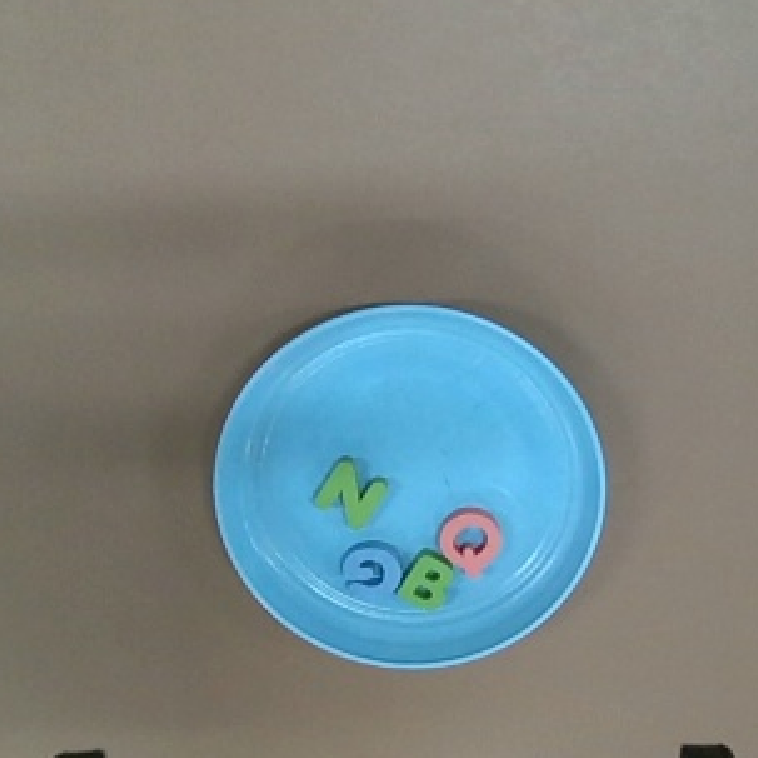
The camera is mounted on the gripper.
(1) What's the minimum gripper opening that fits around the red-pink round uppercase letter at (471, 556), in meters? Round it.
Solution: 0.03 meters
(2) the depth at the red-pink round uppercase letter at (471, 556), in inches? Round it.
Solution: 20 inches
